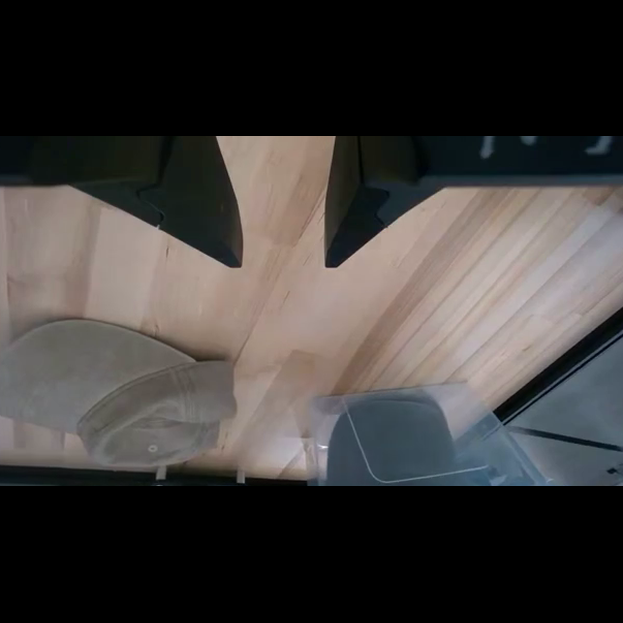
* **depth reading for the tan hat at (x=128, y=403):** 11.8 inches
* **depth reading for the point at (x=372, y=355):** 14.3 inches
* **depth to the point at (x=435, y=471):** 12.7 inches
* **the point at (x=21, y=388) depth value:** 11.0 inches
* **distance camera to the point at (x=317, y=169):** 8.9 inches
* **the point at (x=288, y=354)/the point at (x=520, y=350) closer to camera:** the point at (x=288, y=354)
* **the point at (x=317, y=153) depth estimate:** 8.6 inches
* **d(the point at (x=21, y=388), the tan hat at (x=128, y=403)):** 3.3 inches
